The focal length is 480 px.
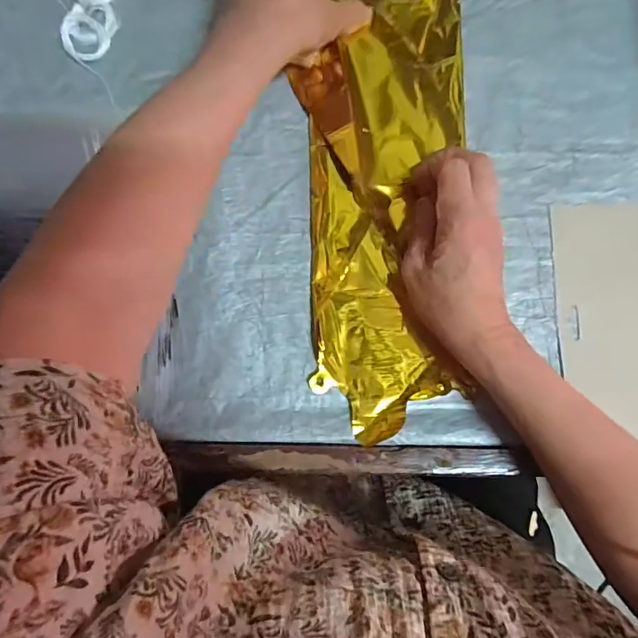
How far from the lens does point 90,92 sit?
0.400 meters

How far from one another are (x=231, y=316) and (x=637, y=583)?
315 mm

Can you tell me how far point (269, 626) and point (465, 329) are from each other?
0.715ft

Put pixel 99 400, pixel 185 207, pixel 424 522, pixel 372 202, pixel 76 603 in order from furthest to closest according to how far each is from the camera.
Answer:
pixel 372 202
pixel 424 522
pixel 185 207
pixel 99 400
pixel 76 603

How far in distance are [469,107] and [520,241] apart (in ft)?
0.391

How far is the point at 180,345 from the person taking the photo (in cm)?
37.1

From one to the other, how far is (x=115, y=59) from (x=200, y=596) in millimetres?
416

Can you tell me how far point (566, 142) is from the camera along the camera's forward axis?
1.339 ft

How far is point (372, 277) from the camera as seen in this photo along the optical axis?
0.388 meters

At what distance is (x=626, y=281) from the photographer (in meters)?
0.444

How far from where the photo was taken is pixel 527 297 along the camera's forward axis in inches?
15.41

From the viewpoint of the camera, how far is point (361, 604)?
222mm

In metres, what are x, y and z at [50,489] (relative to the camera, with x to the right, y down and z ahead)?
(-0.095, 0.060, 0.162)

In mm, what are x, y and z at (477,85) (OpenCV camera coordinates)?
(131, -194, 411)

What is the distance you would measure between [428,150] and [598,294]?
210mm

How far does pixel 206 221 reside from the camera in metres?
0.385

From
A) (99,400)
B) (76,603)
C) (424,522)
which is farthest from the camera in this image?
(424,522)

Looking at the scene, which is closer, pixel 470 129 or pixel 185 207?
pixel 185 207

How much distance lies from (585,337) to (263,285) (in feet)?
0.997

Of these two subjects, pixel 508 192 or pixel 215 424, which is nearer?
pixel 215 424

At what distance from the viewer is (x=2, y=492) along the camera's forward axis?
15.3 cm

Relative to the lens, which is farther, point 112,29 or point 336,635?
point 112,29

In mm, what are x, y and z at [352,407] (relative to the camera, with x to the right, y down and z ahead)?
(25, 69, 369)
